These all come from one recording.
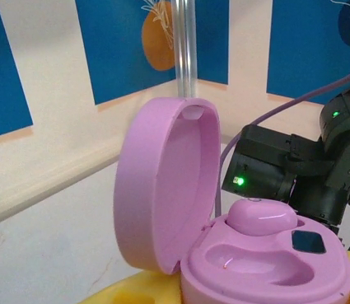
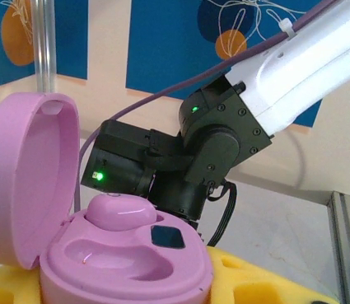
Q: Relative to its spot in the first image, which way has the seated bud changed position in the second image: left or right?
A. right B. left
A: B
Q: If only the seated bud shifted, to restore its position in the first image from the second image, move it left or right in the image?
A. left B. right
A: B
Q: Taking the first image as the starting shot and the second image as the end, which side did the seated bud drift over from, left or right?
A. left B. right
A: B
